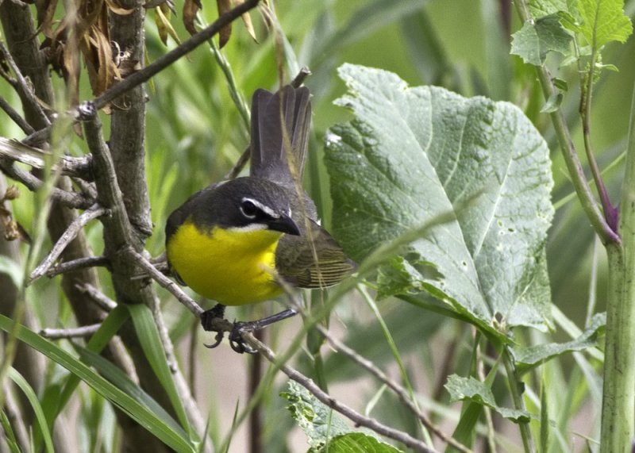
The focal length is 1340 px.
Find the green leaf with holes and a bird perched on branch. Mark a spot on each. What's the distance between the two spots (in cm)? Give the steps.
Green leaf with holes: pixel (437, 181), depth ≈ 58.5 cm
Bird perched on branch: pixel (256, 223), depth ≈ 70.1 cm
Difference in the image plane ≈ 8.6 cm
Depth difference = 70.1 - 58.5 = 11.6 cm
Total distance = √(difference in the image plane² + depth difference²) = √(8.6² + 11.6²) = 14.4 cm
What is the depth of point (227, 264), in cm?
68.5
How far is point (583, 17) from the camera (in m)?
0.490
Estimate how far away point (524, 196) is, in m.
0.581
